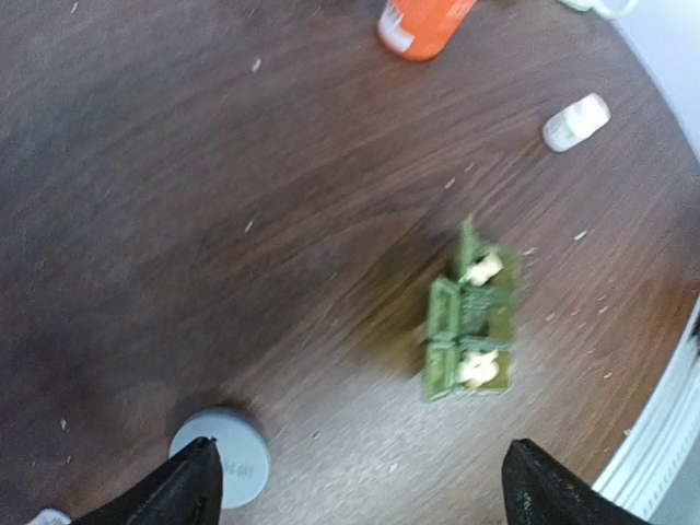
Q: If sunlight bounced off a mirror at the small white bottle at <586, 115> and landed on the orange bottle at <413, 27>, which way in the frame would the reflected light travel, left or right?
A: left
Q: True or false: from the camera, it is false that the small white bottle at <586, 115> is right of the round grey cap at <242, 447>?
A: false
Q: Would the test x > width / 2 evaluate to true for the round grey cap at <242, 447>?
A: no
